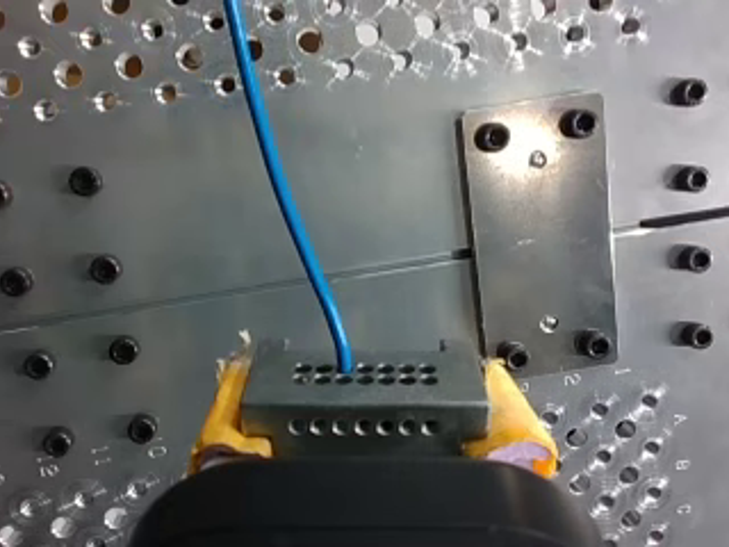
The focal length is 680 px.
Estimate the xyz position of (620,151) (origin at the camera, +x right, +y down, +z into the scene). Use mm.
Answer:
(92, -44, 251)

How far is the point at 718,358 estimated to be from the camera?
0.27 meters

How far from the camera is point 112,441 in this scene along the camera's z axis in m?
0.25

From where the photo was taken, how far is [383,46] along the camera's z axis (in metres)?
0.23

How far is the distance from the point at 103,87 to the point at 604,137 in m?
0.17

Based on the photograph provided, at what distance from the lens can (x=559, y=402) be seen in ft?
0.88

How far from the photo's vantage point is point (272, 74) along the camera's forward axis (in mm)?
232

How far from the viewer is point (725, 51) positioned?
0.812ft

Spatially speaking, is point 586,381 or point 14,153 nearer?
point 14,153

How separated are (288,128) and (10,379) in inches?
5.25

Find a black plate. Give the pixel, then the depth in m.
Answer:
(538, 233), 0.249 m

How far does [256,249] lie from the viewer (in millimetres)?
243

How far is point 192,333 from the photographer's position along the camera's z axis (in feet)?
0.81

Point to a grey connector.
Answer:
(365, 395)

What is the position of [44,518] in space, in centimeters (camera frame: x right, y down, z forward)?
(-12.0, 9.2, 25.5)

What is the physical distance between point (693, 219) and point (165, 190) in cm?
19.3

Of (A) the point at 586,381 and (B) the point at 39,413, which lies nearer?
(B) the point at 39,413

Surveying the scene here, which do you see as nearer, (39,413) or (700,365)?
(39,413)

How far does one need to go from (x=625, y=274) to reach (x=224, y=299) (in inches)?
5.88
